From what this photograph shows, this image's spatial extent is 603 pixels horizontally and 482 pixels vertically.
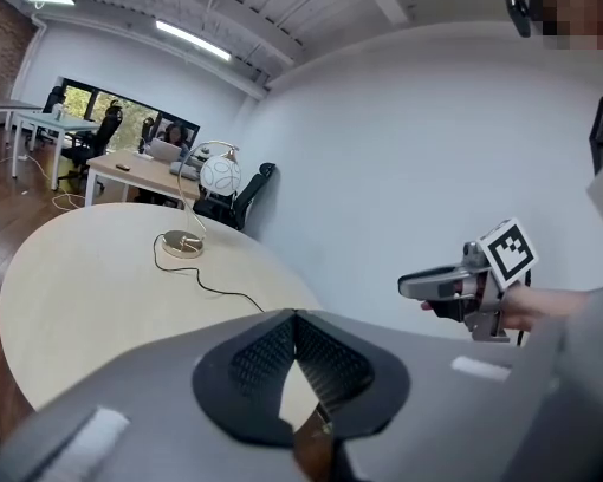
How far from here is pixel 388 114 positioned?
93.5 centimetres

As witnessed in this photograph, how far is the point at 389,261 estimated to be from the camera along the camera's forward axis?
33.34 inches

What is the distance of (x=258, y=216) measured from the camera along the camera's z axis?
6.065ft

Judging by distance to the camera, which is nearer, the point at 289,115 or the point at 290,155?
the point at 290,155

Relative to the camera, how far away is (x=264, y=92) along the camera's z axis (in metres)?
2.627

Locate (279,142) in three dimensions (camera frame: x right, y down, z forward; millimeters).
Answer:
(-238, -1121, 1837)

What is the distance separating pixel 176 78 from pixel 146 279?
4.017 metres

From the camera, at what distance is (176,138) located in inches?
63.33

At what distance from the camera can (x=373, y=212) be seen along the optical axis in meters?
0.954

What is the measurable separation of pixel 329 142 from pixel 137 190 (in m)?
2.183

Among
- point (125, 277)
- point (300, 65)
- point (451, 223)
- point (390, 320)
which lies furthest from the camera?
point (300, 65)

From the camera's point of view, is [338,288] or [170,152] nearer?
[338,288]

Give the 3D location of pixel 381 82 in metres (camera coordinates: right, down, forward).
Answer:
(0.615, -1.154, 0.979)

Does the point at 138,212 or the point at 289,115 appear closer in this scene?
the point at 138,212

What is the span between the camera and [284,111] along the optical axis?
1937 mm

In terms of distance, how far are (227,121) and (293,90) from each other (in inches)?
73.40

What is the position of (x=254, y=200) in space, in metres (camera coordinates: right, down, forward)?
(-0.540, -0.472, 1.986)

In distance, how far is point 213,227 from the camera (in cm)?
82.6

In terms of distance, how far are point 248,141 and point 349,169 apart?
2.195 metres

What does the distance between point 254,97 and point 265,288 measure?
144.14 inches

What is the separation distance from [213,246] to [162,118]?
3.678 m

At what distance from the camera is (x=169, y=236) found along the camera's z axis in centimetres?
52.9

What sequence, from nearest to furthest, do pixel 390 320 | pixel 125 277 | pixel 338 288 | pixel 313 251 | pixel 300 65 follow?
1. pixel 125 277
2. pixel 390 320
3. pixel 338 288
4. pixel 313 251
5. pixel 300 65
